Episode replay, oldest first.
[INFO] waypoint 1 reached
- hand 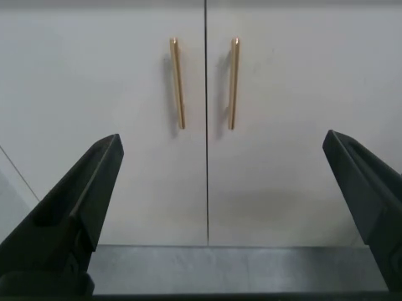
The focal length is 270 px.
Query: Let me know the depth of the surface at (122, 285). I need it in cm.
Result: 77.7 cm
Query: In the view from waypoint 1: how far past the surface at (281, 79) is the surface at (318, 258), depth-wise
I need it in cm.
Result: 44.7 cm
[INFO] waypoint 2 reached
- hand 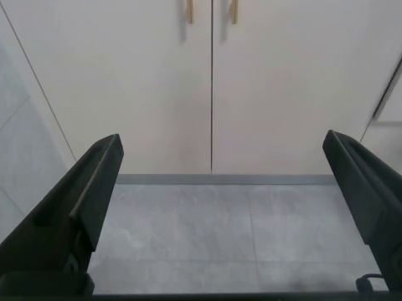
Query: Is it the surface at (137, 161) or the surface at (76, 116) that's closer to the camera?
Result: The surface at (76, 116)
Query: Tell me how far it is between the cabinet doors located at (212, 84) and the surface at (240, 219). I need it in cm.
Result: 43.5 cm
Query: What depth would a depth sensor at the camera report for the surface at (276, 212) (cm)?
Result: 83.5 cm
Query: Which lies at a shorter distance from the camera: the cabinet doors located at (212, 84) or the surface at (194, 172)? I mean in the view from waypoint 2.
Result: The cabinet doors located at (212, 84)
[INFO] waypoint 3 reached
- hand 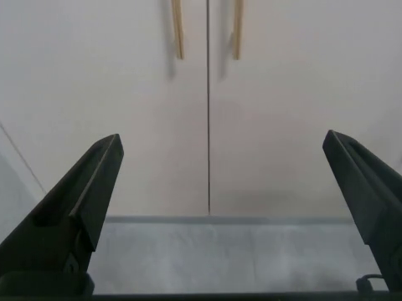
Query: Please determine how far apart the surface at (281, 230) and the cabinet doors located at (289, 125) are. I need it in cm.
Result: 42.2 cm
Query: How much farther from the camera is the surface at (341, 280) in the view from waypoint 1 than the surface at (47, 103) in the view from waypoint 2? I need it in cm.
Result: 16.1 cm
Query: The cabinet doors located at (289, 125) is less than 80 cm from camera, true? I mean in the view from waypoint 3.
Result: Yes
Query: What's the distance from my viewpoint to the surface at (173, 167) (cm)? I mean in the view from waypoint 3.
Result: 55.3 cm
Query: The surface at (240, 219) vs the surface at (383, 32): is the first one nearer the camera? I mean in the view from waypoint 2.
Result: No
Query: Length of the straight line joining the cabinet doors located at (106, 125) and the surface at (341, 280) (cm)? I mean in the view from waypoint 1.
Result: 78.5 cm
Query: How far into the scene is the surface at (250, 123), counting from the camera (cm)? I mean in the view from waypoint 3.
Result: 47.1 cm
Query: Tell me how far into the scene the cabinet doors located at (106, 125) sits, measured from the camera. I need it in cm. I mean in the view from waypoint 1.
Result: 43.6 cm
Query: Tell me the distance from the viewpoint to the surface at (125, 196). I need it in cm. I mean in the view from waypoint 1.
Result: 57.4 cm
